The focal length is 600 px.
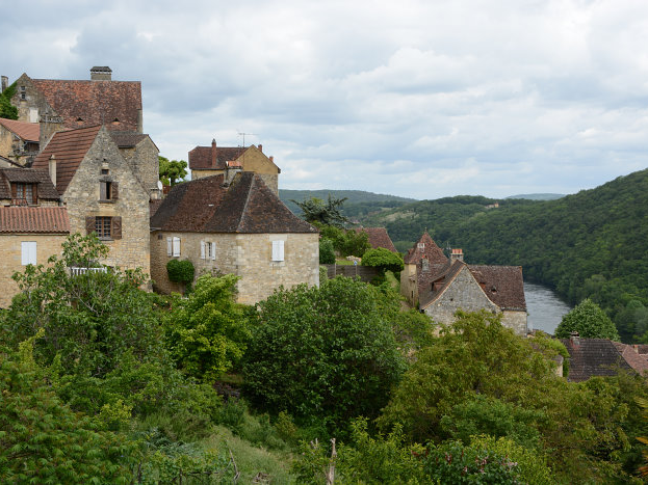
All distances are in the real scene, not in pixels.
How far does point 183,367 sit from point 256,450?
15.2ft

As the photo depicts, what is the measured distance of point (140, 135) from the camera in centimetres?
4626

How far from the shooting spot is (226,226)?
31.6 metres

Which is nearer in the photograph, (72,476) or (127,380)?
(72,476)

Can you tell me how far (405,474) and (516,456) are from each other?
2.39 meters

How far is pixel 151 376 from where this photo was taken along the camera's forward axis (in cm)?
1427

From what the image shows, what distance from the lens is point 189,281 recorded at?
3347 cm

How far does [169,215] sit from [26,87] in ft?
113

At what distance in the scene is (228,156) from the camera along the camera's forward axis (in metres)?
60.4

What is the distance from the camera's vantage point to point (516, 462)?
12.6m

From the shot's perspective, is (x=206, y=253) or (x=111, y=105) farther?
(x=111, y=105)

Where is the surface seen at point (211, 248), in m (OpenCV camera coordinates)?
(-6.09, 0.34, 32.39)

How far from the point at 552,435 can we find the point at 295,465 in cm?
974

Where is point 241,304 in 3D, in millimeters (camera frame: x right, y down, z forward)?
(-3839, 2916, 27936)

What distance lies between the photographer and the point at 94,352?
46.2 ft

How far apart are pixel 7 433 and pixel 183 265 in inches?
972

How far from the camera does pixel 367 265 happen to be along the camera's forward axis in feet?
152

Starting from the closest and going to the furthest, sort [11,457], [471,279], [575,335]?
[11,457]
[471,279]
[575,335]

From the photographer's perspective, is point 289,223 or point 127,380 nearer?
point 127,380

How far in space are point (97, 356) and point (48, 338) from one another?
127 cm

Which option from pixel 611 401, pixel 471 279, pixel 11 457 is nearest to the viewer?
pixel 11 457

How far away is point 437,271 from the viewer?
47.7m

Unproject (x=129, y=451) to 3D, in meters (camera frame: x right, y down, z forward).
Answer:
(-3.12, 3.35, 9.56)
